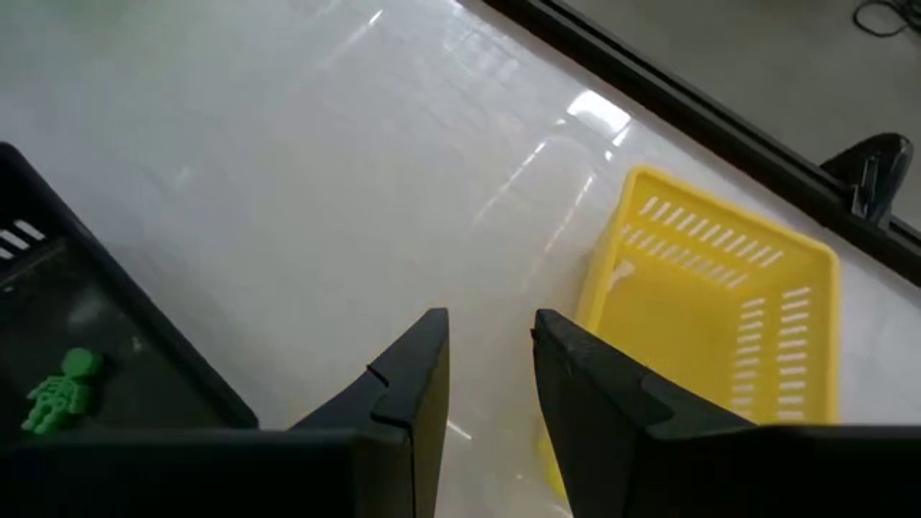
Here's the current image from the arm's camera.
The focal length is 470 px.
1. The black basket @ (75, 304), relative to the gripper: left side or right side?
Left.
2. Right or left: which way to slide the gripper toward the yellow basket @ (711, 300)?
Right.
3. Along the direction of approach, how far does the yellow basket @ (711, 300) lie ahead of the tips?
5.6 inches.
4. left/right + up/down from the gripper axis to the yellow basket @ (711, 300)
5.3 inches right, then 2.4 inches down.
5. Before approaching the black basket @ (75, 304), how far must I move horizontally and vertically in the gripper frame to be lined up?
7.2 inches left, then 1.5 inches down.
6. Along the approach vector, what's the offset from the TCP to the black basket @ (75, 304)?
3.6 inches.
